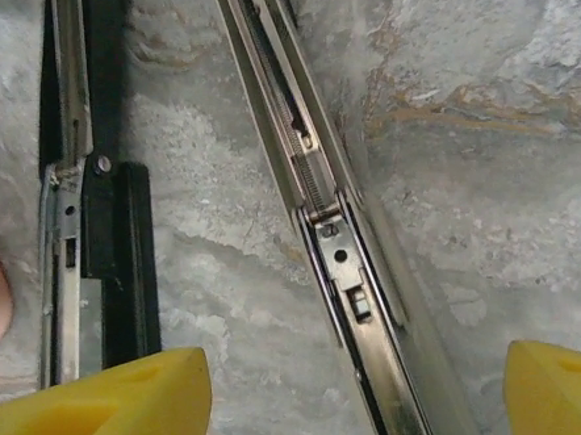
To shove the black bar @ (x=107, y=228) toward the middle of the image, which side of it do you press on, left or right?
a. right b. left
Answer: b. left
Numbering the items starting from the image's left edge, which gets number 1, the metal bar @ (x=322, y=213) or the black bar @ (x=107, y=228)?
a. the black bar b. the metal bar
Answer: a. the black bar
